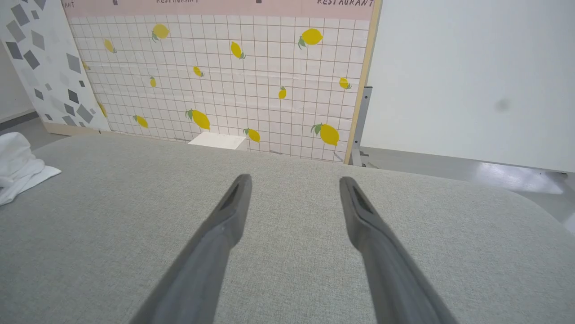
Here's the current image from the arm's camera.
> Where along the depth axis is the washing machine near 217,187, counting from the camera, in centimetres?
No washing machine in view.
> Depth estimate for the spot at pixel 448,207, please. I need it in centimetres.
34.2 cm.
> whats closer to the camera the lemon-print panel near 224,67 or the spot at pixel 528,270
The spot at pixel 528,270.
